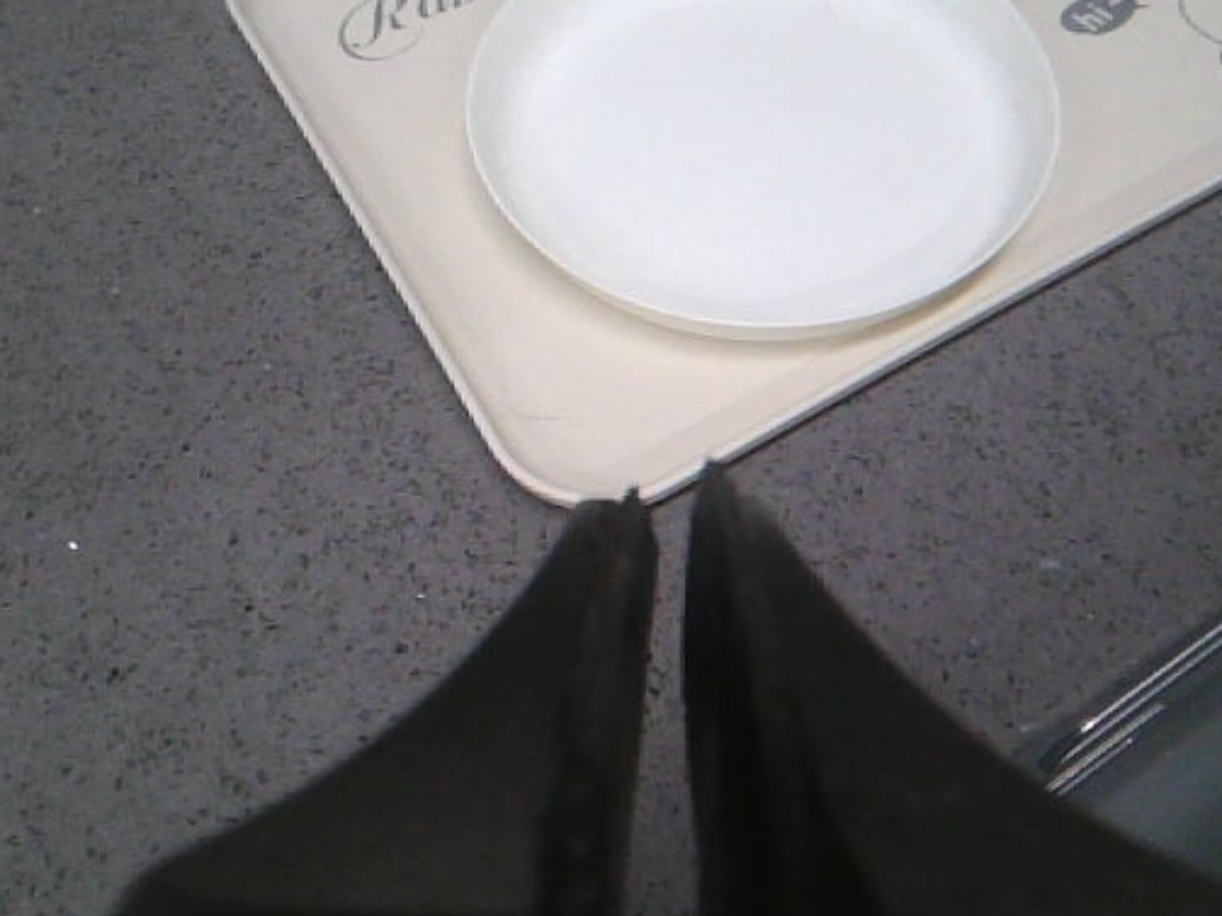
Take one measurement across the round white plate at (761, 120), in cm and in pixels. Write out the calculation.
Real size: about 18.2 cm
Opposite edges: (467, 121), (1058, 121)
Apparent size = 1058 - 467 = 591 px
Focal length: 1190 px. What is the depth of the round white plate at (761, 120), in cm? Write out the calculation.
Distance from the camera = focal length * real size / apparent size = 1190 * 18.2 / 591 = 36.6 cm
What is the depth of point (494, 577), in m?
0.30
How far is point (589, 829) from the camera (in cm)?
7.2
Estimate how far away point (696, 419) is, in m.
0.33
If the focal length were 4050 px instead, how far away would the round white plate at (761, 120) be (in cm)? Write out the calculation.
Distance from the camera = focal length * real size / apparent size = 4050 * 18.2 / 591 = 124.7 cm
